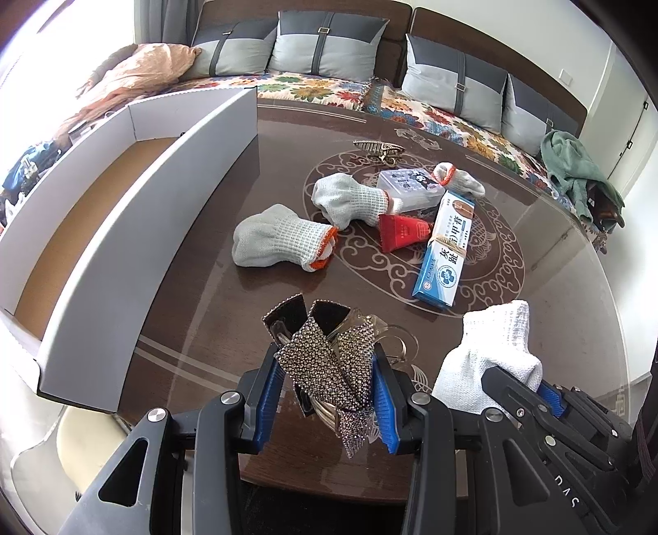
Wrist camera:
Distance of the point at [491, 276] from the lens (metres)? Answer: 0.291
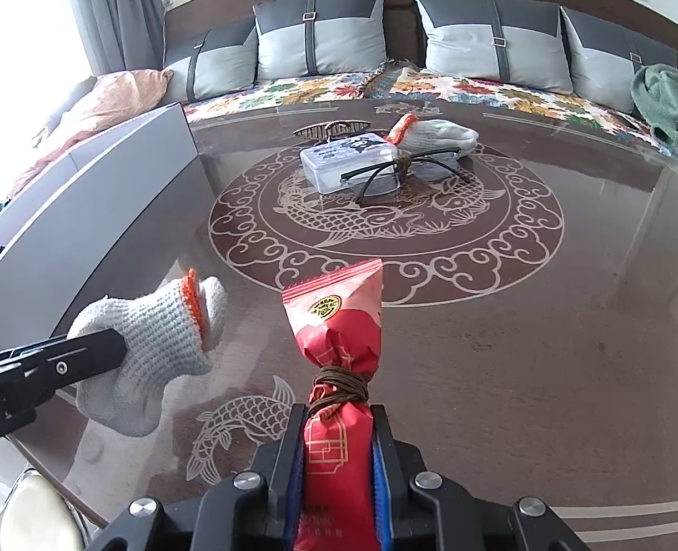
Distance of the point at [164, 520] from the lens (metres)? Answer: 0.058
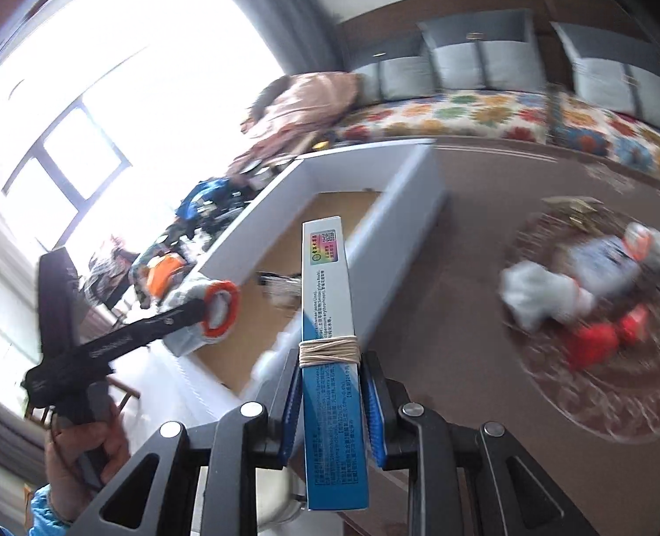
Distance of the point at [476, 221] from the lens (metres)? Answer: 0.361
